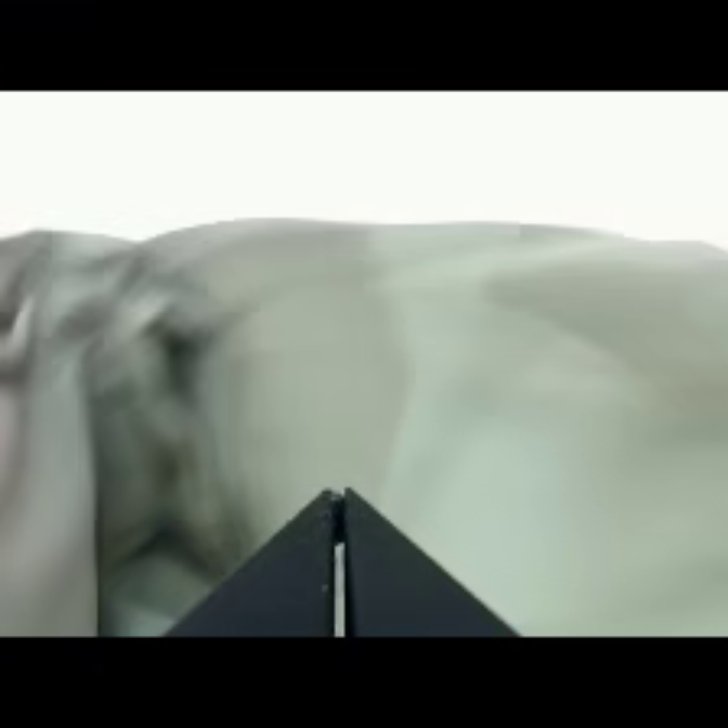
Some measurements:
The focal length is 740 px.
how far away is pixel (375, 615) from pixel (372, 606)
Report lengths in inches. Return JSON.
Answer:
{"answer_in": 0.1}
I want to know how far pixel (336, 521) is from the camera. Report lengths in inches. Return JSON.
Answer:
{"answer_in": 5.9}
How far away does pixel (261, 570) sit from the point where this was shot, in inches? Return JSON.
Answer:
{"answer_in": 4.9}
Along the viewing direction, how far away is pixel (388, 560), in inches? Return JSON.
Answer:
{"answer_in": 5.0}
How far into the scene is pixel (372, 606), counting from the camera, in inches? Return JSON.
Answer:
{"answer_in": 4.5}
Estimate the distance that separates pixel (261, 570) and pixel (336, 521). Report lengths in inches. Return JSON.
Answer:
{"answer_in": 1.1}
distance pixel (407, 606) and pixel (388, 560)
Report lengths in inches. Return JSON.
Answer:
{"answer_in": 0.7}
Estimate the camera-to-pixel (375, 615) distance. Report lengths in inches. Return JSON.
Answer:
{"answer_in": 4.4}
